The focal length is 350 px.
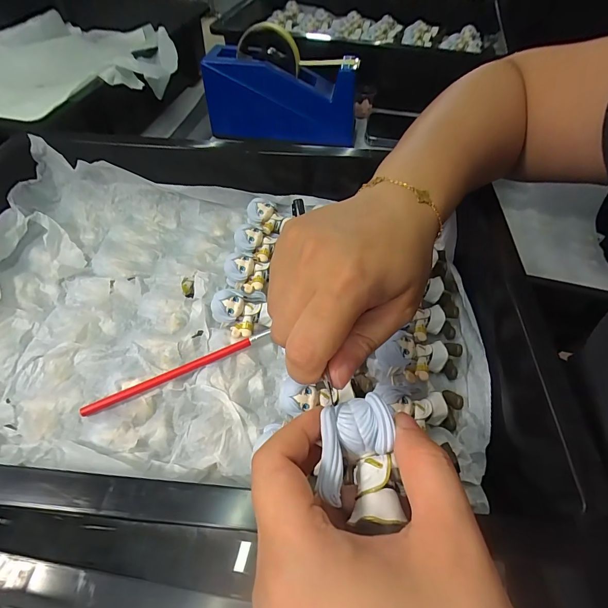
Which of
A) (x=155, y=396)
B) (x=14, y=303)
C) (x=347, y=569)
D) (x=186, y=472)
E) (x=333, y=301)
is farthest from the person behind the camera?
(x=14, y=303)

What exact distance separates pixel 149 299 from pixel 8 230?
140 millimetres

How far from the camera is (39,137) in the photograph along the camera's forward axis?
31.8 cm

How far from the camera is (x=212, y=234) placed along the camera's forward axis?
35.1 cm

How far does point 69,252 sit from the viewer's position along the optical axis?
0.323m

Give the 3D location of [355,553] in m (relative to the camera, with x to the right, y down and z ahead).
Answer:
(0.015, 0.071, 0.099)

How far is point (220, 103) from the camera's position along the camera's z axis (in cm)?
45.1

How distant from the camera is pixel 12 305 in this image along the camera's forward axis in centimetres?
28.3

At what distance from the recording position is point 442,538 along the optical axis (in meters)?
0.100

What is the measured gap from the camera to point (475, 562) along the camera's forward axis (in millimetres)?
95

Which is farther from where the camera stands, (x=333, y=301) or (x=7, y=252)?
(x=7, y=252)

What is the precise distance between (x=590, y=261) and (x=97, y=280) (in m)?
0.765

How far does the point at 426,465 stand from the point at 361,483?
0.030 meters

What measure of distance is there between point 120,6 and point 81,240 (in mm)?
518

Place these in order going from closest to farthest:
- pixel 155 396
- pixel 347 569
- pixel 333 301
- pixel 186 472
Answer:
1. pixel 347 569
2. pixel 333 301
3. pixel 186 472
4. pixel 155 396

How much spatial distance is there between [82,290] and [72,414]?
0.349 feet

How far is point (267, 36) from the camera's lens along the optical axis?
15.96 inches

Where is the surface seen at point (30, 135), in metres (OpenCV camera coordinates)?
(-0.250, -0.155, 0.317)

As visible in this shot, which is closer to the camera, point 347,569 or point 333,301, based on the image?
point 347,569

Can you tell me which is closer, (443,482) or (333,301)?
(443,482)

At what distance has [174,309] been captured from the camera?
0.290m

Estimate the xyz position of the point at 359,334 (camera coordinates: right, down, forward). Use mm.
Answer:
(25, 14, 155)
